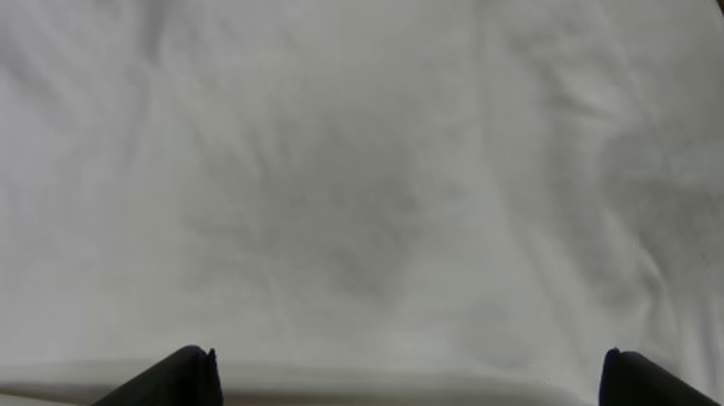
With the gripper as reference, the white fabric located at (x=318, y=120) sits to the left.
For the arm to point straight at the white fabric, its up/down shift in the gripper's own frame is 0.6 inches up.
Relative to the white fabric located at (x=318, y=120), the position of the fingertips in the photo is lower.
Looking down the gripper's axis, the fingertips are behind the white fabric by 3.5 inches.
